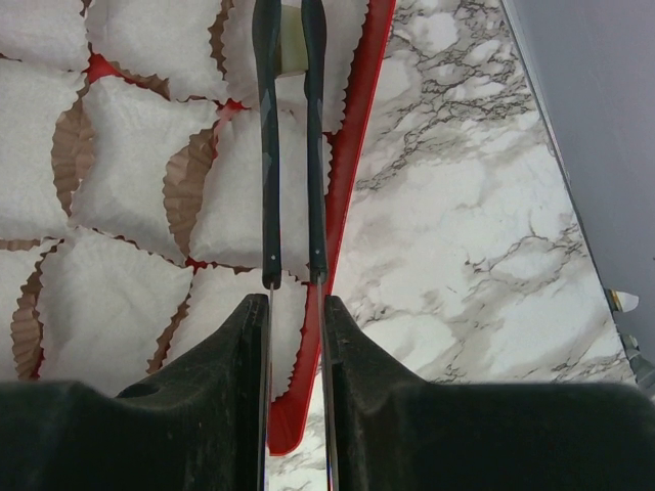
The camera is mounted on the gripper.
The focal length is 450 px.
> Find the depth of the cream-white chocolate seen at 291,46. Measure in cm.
Approx. 16.2 cm.
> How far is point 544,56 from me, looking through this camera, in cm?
Approx. 29.7 cm.
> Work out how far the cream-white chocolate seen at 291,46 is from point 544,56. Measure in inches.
Approx. 8.4 in.
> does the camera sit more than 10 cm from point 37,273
Yes.
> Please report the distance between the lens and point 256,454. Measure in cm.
Approx. 10.5 cm.
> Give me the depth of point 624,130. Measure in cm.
Approx. 29.4 cm.
